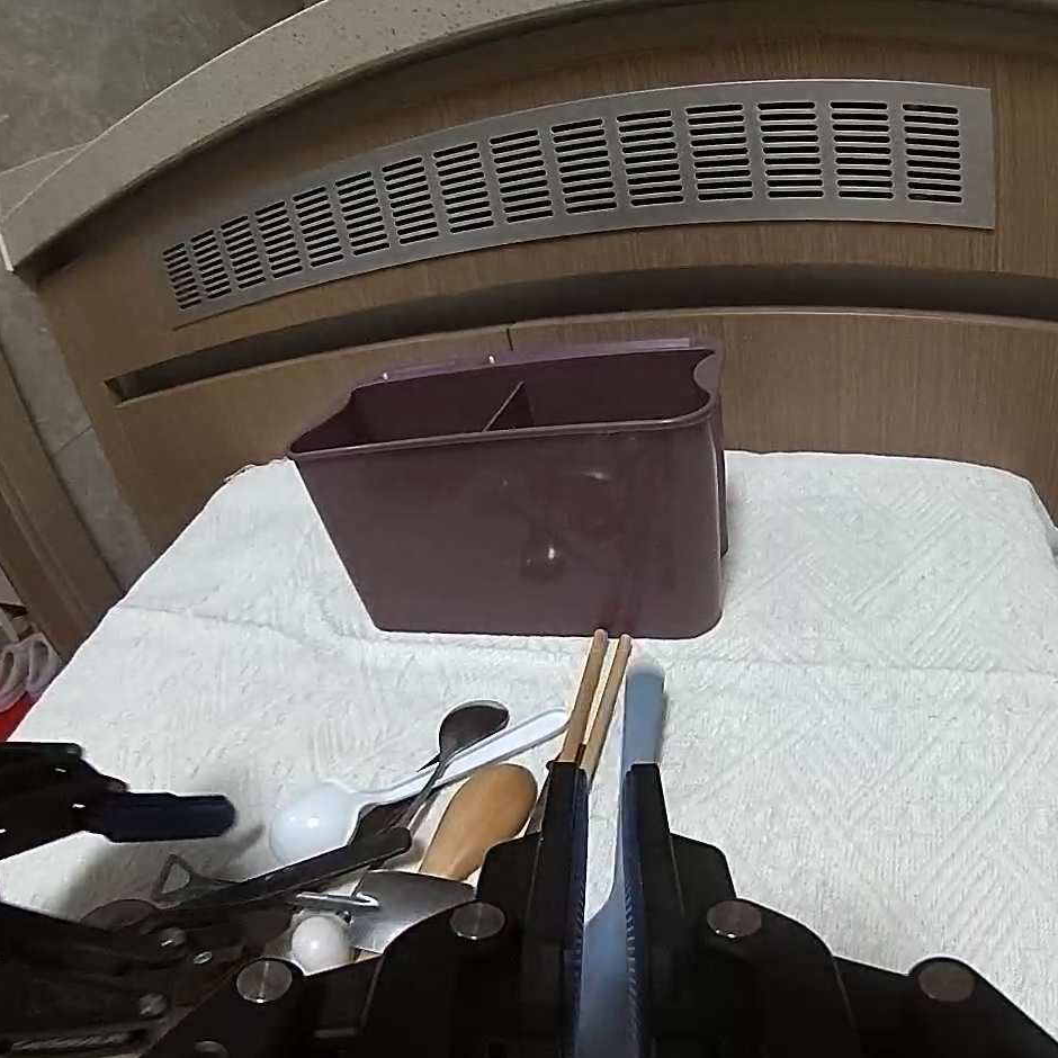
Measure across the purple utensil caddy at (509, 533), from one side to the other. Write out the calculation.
True span ≈ 13.4 cm
Edges: (502, 356), (514, 636)
Span in pixels = √((514 - 502)² + (636 - 356)²) = 280 px
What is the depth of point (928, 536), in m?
0.33
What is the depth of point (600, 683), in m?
0.29
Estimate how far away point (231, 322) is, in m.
0.45
